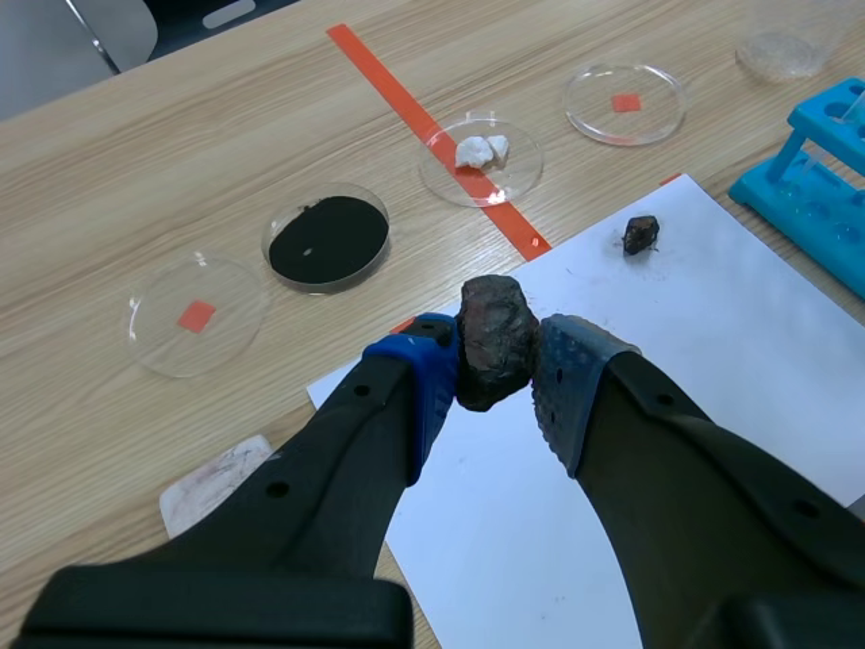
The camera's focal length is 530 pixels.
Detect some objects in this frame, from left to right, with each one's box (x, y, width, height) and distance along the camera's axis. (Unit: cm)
1. clear petri dish: [126, 253, 142, 124]; 34.9 cm
2. white eraser: [159, 435, 113, 103]; 27.6 cm
3. clear petri dish: [262, 183, 127, 112]; 36.8 cm
4. black powder: [268, 196, 121, 89]; 36.7 cm
5. white paper sheet: [387, 177, 478, 472]; 26.8 cm
6. clear petri dish: [419, 111, 124, 96]; 38.3 cm
7. white chunk: [455, 137, 40, 32]; 38.4 cm
8. white chunk: [487, 135, 23, 31]; 38.8 cm
9. clear petri dish: [565, 64, 122, 82]; 41.4 cm
10. blue test tube rack: [730, 78, 135, 219]; 33.2 cm
11. clear plastic cup: [737, 0, 125, 82]; 39.7 cm

